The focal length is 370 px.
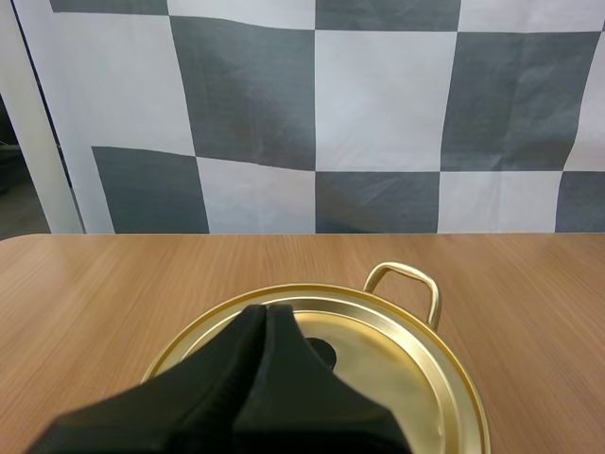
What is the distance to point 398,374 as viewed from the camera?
0.686 feet

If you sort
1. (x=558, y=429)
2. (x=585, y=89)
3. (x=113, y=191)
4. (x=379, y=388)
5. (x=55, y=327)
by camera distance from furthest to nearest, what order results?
(x=113, y=191) → (x=585, y=89) → (x=55, y=327) → (x=558, y=429) → (x=379, y=388)

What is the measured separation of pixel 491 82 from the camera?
0.42 m

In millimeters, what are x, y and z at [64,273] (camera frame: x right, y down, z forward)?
(-260, 51, 387)

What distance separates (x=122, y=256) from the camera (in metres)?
0.42

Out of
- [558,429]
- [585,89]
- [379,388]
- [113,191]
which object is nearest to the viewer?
[379,388]

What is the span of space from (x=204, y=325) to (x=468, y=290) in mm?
269

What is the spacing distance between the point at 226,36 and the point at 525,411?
0.44 m

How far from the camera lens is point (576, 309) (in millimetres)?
343

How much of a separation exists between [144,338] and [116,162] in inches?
11.16

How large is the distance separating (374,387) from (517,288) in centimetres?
24.5

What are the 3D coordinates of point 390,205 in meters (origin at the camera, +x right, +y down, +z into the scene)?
(0.102, -0.026, 0.461)

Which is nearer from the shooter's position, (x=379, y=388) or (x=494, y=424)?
(x=379, y=388)

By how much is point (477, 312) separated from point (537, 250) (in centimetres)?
15.9

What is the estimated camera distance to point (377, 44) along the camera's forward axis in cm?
40.7

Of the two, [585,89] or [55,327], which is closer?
[55,327]

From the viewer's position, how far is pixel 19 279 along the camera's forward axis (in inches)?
14.87

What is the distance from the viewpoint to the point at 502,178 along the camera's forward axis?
459 mm

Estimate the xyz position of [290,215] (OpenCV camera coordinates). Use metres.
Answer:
(-0.024, -0.014, 0.474)

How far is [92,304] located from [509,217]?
1.599 ft

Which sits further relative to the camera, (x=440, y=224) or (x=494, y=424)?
(x=440, y=224)

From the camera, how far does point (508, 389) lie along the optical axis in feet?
0.88

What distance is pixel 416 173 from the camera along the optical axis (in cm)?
45.4
